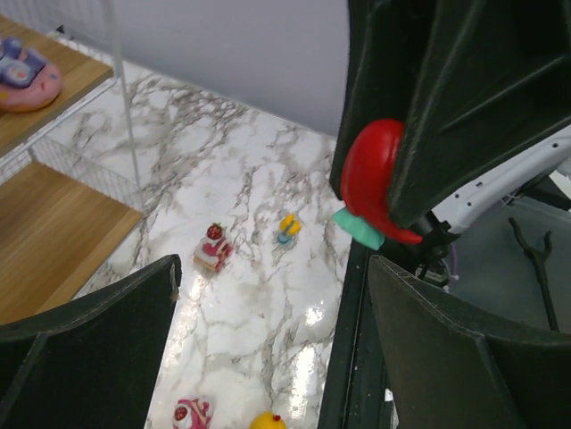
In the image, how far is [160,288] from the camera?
0.126 metres

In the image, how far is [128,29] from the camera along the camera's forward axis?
722 mm

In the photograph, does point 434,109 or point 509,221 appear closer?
point 434,109

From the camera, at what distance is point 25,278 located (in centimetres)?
43.3

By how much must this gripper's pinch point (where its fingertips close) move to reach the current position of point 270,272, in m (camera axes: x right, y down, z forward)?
(-0.020, 0.063, 0.388)

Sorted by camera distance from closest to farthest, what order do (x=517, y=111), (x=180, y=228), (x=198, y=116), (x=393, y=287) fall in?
(x=393, y=287)
(x=517, y=111)
(x=180, y=228)
(x=198, y=116)

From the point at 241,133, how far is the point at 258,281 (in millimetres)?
311

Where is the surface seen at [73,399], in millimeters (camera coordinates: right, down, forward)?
(-47, 40, 76)

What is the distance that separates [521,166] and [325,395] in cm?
37.5

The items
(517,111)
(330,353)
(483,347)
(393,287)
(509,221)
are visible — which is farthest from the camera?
(509,221)

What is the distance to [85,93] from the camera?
0.312 meters

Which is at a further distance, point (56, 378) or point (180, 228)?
point (180, 228)

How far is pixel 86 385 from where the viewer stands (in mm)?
81

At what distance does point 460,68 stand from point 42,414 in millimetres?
152

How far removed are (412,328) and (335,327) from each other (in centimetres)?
43.8

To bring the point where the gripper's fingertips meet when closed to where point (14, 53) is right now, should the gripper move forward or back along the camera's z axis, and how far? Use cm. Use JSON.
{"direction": "forward", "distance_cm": 12.0}

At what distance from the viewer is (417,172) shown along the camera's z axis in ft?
0.414

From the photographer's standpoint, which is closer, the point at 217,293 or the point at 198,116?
the point at 217,293

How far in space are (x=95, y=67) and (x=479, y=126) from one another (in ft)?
1.102

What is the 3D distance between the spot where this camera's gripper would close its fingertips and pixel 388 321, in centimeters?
5.3

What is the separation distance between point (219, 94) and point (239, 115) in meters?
0.073

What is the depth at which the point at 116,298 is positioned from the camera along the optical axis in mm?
96

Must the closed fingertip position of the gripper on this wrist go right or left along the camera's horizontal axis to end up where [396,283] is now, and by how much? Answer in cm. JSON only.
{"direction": "right", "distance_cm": 4.1}

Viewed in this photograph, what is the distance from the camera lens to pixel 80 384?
0.258ft

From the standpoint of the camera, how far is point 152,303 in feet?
0.389

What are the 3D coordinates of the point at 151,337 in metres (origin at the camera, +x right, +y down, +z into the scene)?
(-0.046, 0.040, 0.118)

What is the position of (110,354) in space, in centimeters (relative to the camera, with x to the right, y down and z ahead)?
(-4.7, 3.6, 9.1)
